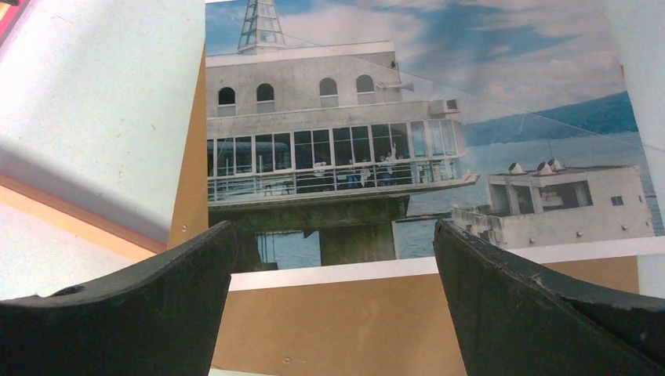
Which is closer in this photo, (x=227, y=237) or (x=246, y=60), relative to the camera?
(x=227, y=237)

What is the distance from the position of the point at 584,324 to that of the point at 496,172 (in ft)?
0.89

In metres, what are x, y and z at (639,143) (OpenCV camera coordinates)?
(0.277, -0.042, 0.304)

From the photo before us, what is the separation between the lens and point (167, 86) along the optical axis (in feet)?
1.16

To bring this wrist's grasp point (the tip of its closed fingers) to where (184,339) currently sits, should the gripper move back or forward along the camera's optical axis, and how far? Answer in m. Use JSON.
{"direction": "back", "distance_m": 0.051}

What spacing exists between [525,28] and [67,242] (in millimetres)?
505

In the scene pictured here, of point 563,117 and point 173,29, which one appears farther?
point 173,29

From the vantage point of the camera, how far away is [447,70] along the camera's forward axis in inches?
13.08

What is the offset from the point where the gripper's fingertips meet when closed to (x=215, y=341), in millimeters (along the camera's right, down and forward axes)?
(-43, 38, -27)

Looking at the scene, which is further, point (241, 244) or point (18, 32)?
point (18, 32)

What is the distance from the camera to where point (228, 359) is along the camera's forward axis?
294 millimetres

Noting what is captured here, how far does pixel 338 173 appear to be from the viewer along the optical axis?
317 mm

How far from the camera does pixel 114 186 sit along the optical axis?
337 millimetres

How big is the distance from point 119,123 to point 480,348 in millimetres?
386

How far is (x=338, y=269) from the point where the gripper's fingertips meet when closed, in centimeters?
16.1

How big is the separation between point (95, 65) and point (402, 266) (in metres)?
0.39

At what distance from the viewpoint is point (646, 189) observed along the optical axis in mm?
295

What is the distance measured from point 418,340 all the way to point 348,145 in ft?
0.60

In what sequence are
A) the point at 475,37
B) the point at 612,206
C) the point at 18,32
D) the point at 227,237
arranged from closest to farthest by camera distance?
the point at 227,237 → the point at 612,206 → the point at 475,37 → the point at 18,32

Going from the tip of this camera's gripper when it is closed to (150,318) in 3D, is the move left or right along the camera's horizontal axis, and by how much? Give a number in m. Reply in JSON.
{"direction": "left", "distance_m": 0.044}

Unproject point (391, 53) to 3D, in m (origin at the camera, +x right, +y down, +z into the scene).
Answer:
(0.057, -0.138, 0.341)

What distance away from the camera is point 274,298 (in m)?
0.30

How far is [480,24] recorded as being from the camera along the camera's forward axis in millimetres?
341

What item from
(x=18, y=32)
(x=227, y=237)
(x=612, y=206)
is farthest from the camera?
(x=18, y=32)

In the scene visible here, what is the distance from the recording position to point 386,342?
28.7 cm

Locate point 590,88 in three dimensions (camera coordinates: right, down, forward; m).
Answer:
(0.243, -0.096, 0.318)

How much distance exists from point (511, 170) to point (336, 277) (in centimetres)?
18.7
